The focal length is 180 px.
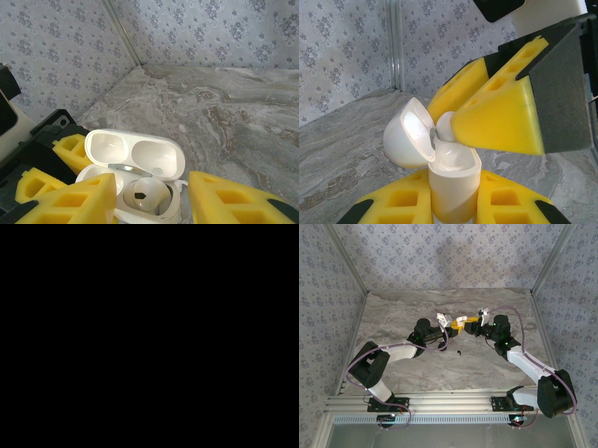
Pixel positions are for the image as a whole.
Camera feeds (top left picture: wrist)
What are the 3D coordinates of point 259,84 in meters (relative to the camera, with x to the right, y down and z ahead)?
(0.265, -0.068, 0.437)

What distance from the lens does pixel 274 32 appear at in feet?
1.358

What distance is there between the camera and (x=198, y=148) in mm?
376

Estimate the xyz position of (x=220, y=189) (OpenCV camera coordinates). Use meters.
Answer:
(0.027, 0.030, 0.071)

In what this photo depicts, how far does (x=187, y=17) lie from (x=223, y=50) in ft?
0.489

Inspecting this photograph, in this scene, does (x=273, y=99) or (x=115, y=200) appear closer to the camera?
(x=115, y=200)

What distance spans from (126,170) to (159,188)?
0.84 inches

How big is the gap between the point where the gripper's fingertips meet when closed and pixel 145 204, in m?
0.012

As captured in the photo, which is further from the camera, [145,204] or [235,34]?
[235,34]

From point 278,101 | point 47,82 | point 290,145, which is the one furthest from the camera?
point 47,82

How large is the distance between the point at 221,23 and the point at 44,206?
55.3cm

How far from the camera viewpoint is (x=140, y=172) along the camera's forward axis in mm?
96

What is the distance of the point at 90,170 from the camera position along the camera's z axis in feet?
0.353

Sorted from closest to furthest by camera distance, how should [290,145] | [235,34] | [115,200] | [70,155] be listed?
[115,200]
[70,155]
[290,145]
[235,34]

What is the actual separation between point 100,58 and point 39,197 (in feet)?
2.535

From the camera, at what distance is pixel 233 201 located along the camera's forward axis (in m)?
0.071

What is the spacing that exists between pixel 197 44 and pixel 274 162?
1.387 feet

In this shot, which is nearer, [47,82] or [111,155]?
[111,155]

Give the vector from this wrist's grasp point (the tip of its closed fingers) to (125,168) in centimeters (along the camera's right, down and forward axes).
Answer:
(-1.5, -0.5, 0.6)

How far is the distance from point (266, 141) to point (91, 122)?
52.4 centimetres

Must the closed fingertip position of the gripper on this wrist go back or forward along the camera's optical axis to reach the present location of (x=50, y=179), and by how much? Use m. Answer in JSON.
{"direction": "forward", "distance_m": 0.018}

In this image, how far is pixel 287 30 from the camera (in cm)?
39.7

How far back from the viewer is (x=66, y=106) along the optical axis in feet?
2.386

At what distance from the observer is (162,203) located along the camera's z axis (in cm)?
8.9

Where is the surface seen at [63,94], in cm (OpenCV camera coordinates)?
(-33.9, -6.8, 71.0)

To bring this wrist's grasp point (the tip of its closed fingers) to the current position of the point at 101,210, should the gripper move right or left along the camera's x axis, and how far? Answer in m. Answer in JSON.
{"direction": "left", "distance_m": 0.020}

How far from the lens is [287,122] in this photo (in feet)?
1.102
